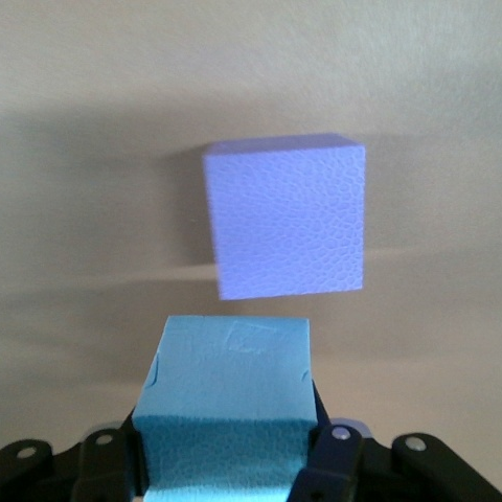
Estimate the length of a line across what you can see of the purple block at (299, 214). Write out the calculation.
Physical size ≈ 5.8 cm
Opposite edges: (210, 222), (362, 210)
Apparent size = √((362 - 210)² + (222 - 210)²) = 152 px
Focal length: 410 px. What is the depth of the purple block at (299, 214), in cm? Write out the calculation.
Distance = focal length · physical size / apparent size = 410 · 5.8 / 152 = 15.6 cm
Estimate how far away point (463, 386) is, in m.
0.260
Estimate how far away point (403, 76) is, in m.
0.192
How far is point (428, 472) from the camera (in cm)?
9.7
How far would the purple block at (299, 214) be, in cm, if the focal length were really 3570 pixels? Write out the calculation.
Distance = focal length · physical size / apparent size = 3570 · 5.8 / 152 = 136.2 cm
